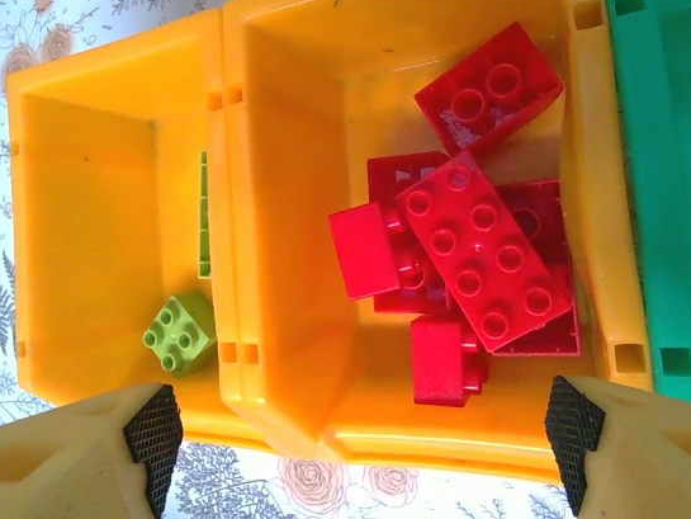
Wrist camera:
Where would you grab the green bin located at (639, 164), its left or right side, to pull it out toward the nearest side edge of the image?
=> right
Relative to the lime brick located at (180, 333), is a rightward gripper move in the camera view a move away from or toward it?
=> away from
